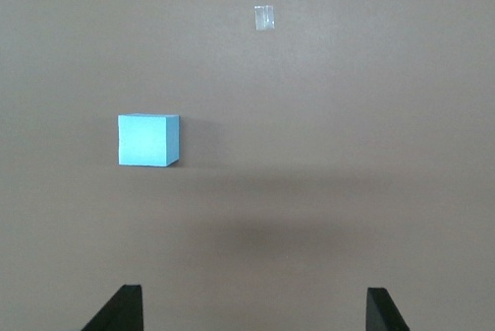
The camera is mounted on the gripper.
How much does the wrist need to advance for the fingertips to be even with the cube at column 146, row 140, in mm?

312 mm.

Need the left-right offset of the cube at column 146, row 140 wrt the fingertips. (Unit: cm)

Maybe 15.5 cm to the left.

